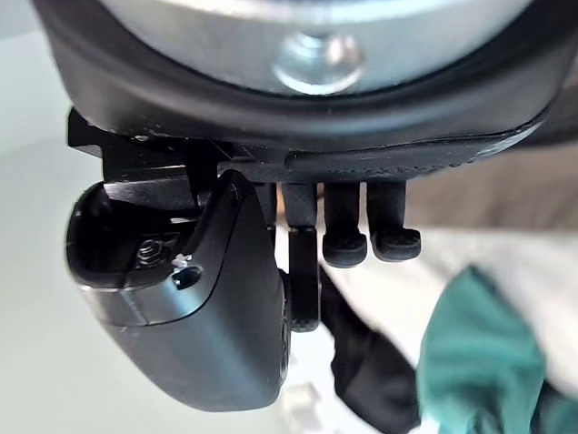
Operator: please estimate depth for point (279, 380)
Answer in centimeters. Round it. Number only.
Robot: 9
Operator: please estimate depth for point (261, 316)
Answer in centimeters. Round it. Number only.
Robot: 7
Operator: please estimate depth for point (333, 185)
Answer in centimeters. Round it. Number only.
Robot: 13
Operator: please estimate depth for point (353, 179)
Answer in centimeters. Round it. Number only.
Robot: 10
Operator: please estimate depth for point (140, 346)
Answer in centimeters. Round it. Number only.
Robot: 6
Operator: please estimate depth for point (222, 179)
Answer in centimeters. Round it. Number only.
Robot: 7
